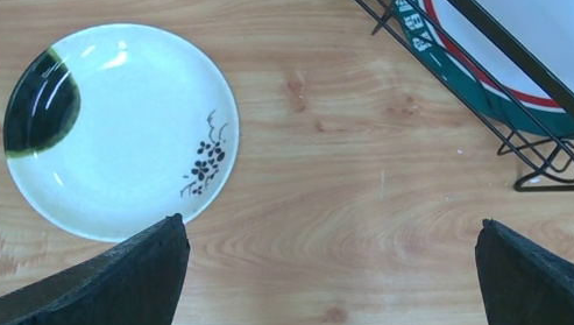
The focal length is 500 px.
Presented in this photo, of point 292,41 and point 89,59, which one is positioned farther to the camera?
point 292,41

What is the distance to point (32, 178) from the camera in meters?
0.345

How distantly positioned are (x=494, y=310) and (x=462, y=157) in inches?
11.26

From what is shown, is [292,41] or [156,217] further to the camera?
[292,41]

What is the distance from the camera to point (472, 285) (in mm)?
380

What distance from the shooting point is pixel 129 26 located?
1.201 ft

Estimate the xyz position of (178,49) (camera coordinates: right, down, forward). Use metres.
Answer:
(-0.076, -0.081, 0.369)

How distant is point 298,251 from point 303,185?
0.159ft

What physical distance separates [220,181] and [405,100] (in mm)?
160

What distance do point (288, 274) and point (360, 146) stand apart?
11.1 cm

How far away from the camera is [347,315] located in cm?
36.7

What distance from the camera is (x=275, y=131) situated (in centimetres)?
38.3

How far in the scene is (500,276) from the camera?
12.3cm

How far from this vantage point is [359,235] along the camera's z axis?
1.237ft

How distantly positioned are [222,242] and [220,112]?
94 mm

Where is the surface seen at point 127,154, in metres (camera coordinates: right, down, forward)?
(-0.111, -0.006, 0.365)

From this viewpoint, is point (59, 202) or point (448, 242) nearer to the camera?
point (59, 202)

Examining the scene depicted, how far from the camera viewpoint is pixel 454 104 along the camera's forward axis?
0.402m

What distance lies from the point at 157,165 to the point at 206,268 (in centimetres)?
8.0

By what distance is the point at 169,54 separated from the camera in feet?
1.216

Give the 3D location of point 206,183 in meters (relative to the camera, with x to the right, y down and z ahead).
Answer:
(-0.055, 0.015, 0.361)
